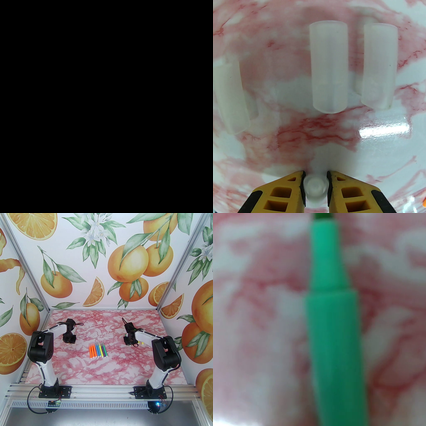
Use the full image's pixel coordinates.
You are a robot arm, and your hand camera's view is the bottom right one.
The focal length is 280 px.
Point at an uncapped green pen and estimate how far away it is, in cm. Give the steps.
Position in the image: (334, 331)
Opposite edges: (311, 371), (363, 366)
Apparent span = sqrt((363 - 311)**2 + (371 - 366)**2) = 52 px
Physical span ~ 1.4 cm
Distance = focal length * physical span / apparent span = 280 * 1.4 / 52 = 7.5 cm
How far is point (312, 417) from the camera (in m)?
0.090
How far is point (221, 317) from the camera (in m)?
0.082
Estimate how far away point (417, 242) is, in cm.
8.2
